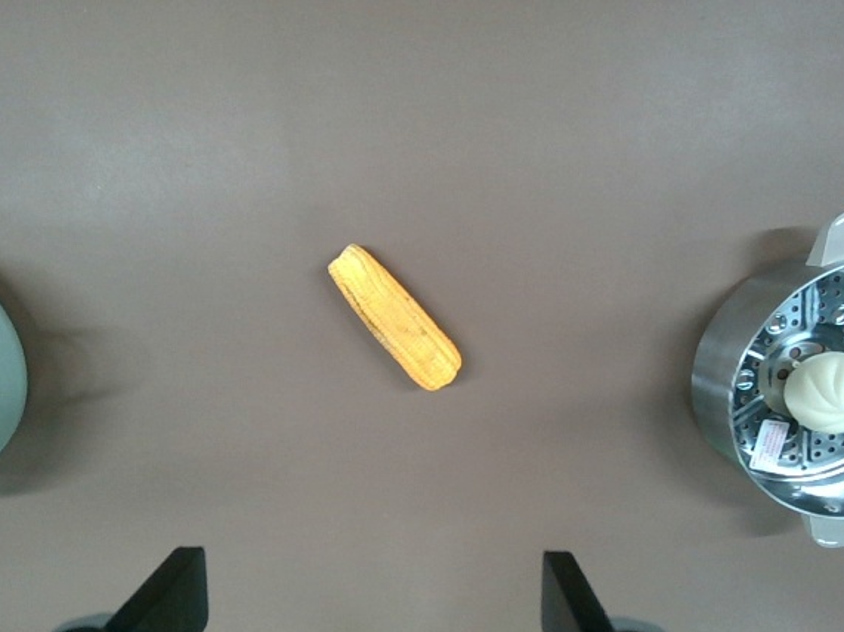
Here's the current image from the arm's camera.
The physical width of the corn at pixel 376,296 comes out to 4.8 centimeters.
